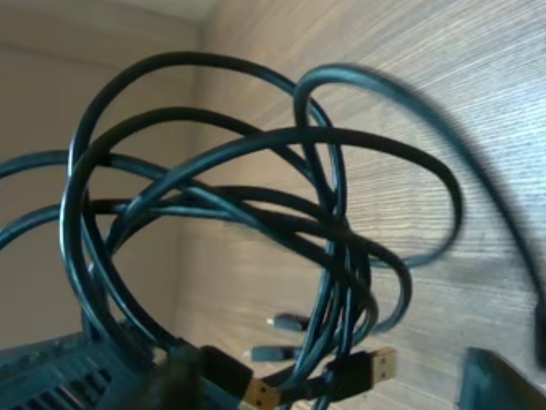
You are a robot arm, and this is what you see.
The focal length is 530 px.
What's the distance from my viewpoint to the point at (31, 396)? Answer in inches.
8 in
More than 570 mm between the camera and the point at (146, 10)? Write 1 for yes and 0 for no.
1
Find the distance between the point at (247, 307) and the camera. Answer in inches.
23 in
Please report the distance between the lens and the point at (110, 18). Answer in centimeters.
89 cm
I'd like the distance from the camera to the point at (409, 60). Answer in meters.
0.34 m
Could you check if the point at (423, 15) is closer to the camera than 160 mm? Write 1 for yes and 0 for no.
0
